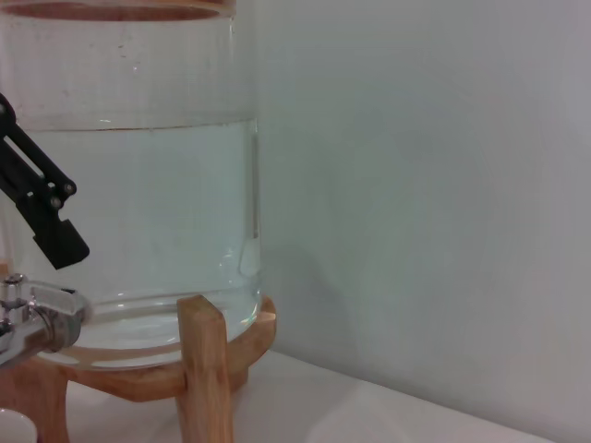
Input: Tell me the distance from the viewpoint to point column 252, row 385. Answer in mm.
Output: 482 mm
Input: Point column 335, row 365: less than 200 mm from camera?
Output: no
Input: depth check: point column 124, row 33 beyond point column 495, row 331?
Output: no
